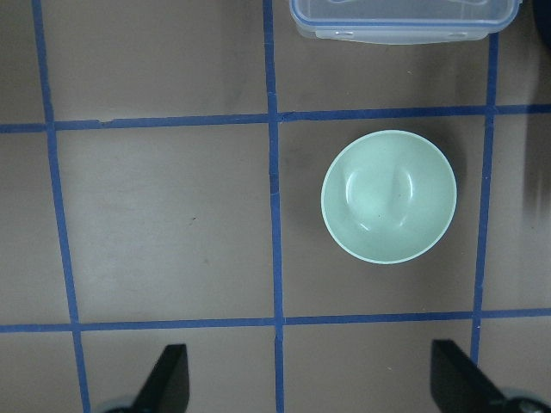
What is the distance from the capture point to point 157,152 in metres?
0.444

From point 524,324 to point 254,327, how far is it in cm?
32.6

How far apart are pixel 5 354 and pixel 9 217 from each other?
174 mm

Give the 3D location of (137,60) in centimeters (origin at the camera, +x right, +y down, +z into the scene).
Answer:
(-14.9, -15.6, 42.6)

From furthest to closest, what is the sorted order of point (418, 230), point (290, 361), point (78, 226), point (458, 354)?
point (290, 361), point (78, 226), point (418, 230), point (458, 354)

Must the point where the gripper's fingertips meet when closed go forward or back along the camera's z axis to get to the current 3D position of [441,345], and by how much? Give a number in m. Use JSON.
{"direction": "back", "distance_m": 0.022}

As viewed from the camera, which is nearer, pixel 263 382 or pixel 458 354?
pixel 458 354

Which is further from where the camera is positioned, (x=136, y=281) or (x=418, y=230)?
(x=136, y=281)

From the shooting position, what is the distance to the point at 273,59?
42.6cm

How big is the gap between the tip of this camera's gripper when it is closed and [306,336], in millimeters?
339

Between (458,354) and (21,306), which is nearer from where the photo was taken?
(458,354)

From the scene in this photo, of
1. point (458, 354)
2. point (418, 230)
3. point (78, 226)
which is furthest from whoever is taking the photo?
point (78, 226)

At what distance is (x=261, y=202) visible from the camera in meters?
0.454

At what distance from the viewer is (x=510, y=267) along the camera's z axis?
468 mm

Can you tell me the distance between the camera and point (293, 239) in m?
0.462

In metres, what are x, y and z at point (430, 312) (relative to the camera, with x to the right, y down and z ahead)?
(0.183, 0.127, 0.478)

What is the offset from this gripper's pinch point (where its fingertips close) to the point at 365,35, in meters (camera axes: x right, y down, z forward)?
(0.067, -0.210, 0.197)

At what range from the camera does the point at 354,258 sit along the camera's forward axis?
466 millimetres

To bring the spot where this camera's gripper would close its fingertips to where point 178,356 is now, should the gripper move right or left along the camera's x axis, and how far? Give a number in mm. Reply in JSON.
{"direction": "left", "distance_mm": 45}

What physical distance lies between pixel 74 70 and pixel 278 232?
28.2 centimetres

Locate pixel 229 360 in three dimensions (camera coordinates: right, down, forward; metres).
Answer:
(-0.058, 0.188, 0.489)

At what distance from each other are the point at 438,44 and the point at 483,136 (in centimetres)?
11.1

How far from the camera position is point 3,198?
453mm

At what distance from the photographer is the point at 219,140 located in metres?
0.441

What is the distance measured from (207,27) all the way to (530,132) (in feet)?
1.211

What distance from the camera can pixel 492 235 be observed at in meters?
0.461

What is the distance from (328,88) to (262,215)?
0.518 feet
